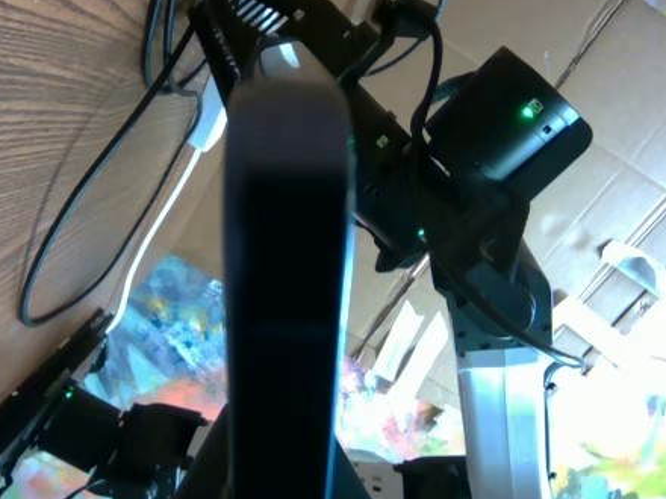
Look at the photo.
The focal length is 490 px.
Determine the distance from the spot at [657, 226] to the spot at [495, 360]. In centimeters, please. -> ~82.6 centimeters.
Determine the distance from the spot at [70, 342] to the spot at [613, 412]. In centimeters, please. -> ~111.0 centimeters.
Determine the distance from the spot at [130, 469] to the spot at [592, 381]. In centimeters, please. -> ~100.1 centimeters.
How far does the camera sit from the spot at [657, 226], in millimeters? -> ~984 millimeters.
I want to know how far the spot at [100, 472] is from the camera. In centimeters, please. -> ~40.1 centimeters.
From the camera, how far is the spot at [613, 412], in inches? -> ~44.1 inches.
